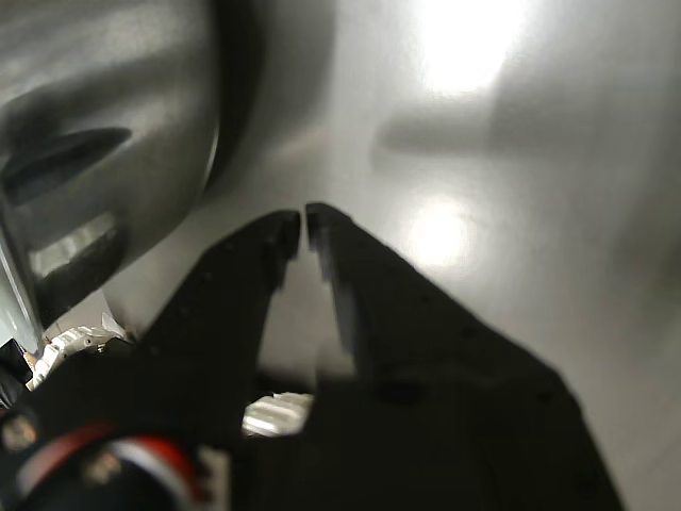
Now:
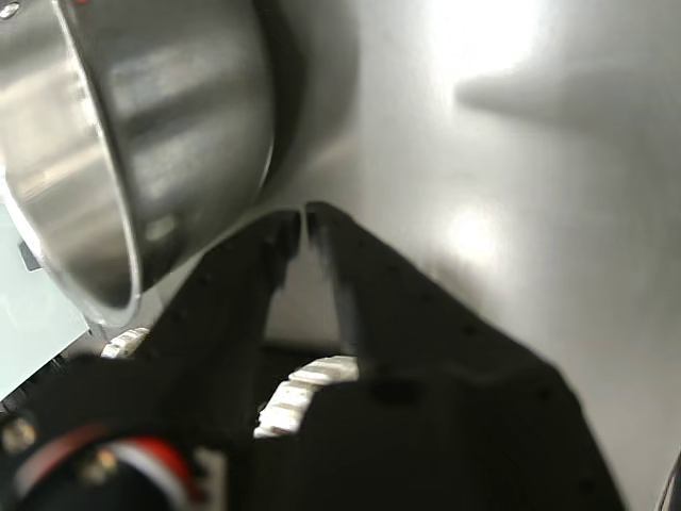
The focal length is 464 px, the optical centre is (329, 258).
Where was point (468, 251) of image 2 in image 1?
[459, 284]
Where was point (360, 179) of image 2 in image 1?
[327, 185]
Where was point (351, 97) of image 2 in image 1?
[321, 82]
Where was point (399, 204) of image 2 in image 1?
[375, 220]
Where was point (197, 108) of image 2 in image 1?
[113, 96]
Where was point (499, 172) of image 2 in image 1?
[509, 193]
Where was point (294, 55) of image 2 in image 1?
[251, 26]
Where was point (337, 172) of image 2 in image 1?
[299, 175]
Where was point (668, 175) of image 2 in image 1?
out of view
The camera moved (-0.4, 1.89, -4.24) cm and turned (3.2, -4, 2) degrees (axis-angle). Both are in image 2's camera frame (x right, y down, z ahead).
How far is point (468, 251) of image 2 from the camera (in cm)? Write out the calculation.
Same point in image 1: (459, 284)
Lens distortion: small
Without the rotation = (459, 284) rotated by (-3.2, 4, -2) degrees = (497, 306)
Parallax in y = 306 − 251 = 55 px
Pixels from centre = 306 − 258 = 48 px
Depth = (focal length × move down − pixels from centre × move ahead) / parallax = (464 × 1.89 − 48 × (-4.24)) / 55 = (876.96 − (-203.52)) / 55 = 1080.48 / 55 = 19.6 cm
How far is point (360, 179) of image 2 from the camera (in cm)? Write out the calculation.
Same point in image 1: (327, 185)
Lens distortion: small
Without the rotation = (327, 185) rotated by (-3.2, 4, -2) degrees = (357, 211)
Parallax in y = 211 − 179 = 32 px
Pixels from centre = 211 − 258 = -47 px
Depth = (focal length × move down − pixels from centre × move ahead) / parallax = (464 × 1.89 − (-47) × (-4.24)) / 32 = (876.96 − 199.28) / 32 = 677.68 / 32 = 21.2 cm
